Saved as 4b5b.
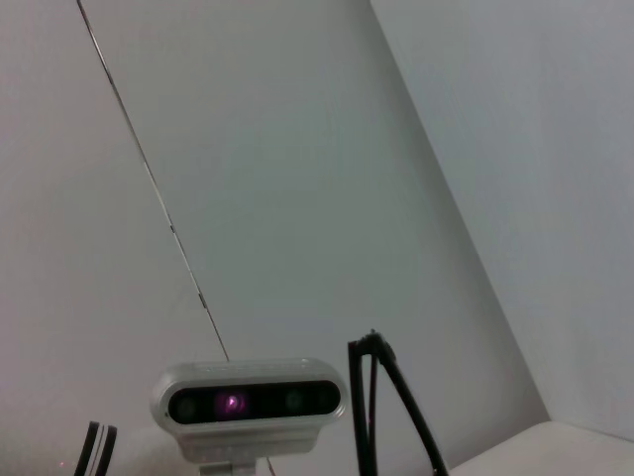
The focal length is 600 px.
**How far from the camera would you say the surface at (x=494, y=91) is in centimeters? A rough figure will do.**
63 centimeters.

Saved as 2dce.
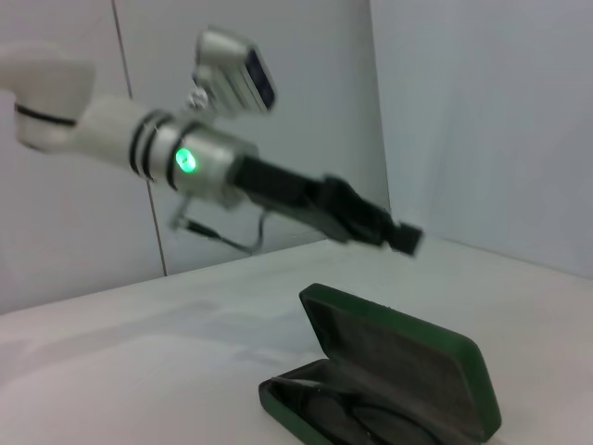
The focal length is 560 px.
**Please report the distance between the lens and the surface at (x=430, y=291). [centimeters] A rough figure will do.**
It's roughly 61 centimeters from the lens.

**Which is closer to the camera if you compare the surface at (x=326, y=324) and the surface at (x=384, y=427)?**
The surface at (x=384, y=427) is the nearer one.

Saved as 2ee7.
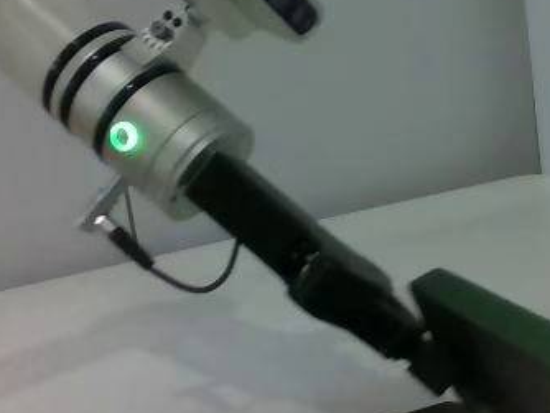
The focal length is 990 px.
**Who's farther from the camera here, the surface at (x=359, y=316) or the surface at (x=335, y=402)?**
My answer is the surface at (x=335, y=402).

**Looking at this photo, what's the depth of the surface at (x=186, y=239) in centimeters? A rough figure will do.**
About 84 centimeters.

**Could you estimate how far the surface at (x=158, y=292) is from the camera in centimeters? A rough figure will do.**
73 centimeters, roughly.

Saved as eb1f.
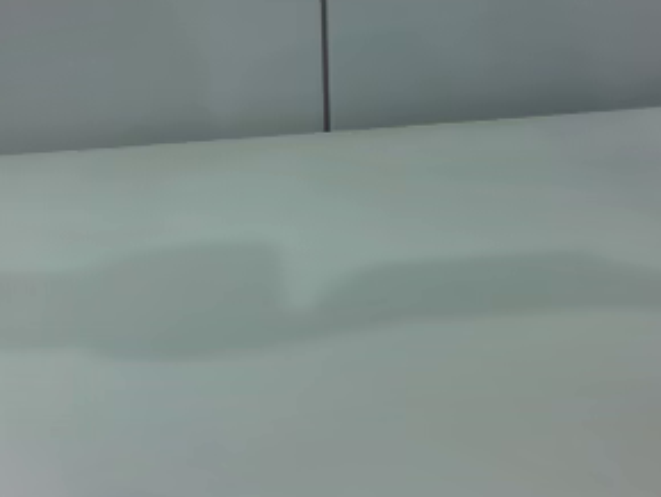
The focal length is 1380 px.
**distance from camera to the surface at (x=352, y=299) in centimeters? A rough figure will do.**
Somewhere near 57 centimeters.

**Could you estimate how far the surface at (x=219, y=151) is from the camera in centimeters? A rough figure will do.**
Roughly 78 centimeters.

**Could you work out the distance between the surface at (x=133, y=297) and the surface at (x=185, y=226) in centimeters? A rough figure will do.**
My estimate is 9 centimeters.

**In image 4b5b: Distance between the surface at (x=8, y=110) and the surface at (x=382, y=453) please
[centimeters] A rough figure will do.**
My estimate is 62 centimeters.

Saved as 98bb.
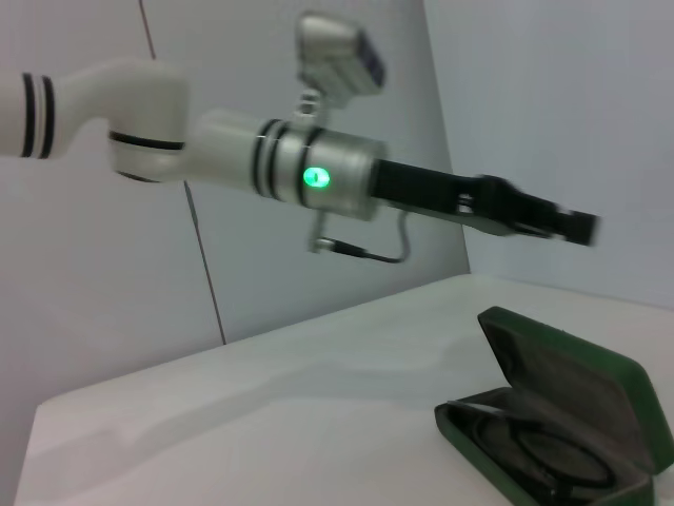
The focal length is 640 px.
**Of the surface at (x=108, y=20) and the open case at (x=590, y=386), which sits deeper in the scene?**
That's the surface at (x=108, y=20).

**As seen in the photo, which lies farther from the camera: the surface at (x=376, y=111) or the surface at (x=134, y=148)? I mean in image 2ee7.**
Farther: the surface at (x=376, y=111)

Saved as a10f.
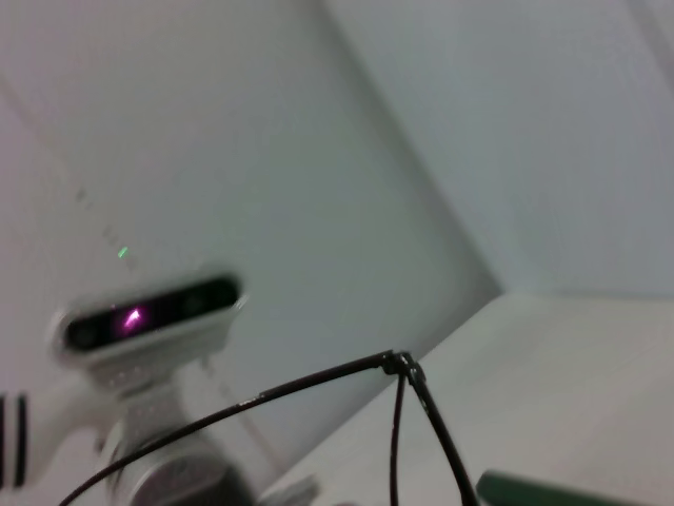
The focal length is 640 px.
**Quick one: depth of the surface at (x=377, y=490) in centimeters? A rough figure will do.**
62 centimeters, roughly.

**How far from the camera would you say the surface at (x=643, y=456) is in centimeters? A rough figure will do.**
Close to 44 centimeters.

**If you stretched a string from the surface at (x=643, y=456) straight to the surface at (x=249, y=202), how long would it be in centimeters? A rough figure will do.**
It's about 48 centimeters.

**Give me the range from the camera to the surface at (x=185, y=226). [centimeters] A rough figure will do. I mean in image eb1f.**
Approximately 66 centimeters.

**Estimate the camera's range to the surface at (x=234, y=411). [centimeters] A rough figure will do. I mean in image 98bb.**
The camera is 59 centimeters from the surface at (x=234, y=411).

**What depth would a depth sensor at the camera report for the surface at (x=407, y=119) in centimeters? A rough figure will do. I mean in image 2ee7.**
88 centimeters from the camera.

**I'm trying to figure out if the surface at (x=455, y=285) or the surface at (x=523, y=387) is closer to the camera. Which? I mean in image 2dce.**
The surface at (x=523, y=387) is closest.

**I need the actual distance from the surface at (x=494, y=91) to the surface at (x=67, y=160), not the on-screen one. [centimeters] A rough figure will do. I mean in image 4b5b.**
They're about 48 centimeters apart.

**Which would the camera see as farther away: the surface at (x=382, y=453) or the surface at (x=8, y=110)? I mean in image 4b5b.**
It would be the surface at (x=382, y=453).

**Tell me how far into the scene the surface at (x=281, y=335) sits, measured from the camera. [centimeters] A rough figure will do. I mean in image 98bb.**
Roughly 82 centimeters from the viewpoint.

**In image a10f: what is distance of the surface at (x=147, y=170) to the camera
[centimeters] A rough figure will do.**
I'd estimate 71 centimeters.

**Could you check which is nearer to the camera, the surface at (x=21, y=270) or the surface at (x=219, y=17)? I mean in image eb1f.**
The closer one is the surface at (x=21, y=270).

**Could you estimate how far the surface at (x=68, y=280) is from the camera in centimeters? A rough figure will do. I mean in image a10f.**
69 centimeters from the camera.

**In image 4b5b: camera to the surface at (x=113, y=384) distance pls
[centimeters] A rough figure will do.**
Roughly 70 centimeters.

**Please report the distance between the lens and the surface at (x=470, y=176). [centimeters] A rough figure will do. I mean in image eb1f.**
I'd estimate 73 centimeters.

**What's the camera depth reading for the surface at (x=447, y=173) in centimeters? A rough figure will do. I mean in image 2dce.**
About 74 centimeters from the camera.

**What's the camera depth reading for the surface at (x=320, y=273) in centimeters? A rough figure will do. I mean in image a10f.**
I'd estimate 79 centimeters.

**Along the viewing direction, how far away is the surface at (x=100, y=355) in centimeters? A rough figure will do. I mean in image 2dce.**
Close to 55 centimeters.

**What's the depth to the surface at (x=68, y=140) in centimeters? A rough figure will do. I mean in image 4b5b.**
Its depth is about 69 centimeters.

